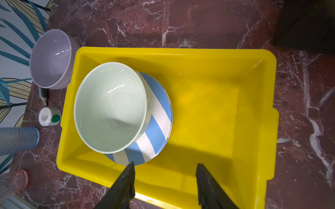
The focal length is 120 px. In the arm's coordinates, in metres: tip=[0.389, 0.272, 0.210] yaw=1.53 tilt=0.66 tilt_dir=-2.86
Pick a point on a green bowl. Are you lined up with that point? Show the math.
Green bowl: pixel (110, 106)
Where the gripper would land, going straight down: (182, 138)
Error right in the picture ≈ -0.160 m
Error up in the picture ≈ 0.068 m
Picture right, in the arm's axes = (cos(yaw), sin(yaw)) = (cos(1.53), sin(1.53)) = (0.041, 0.999)
Picture up, in the arm's axes = (-sin(yaw), cos(yaw)) = (-0.999, 0.041)
Move = error right · picture right + error up · picture up = -0.160 · (0.041, 0.999) + 0.068 · (-0.999, 0.041) = (-0.074, -0.157) m
Target = tip + move = (0.389, 0.272) + (-0.074, -0.157) = (0.315, 0.115) m
Length of the move = √((-0.074)² + (-0.157)²) = 0.174 m
Lined up (within 0.02 m)? 0.174 ≥ 0.02, so no
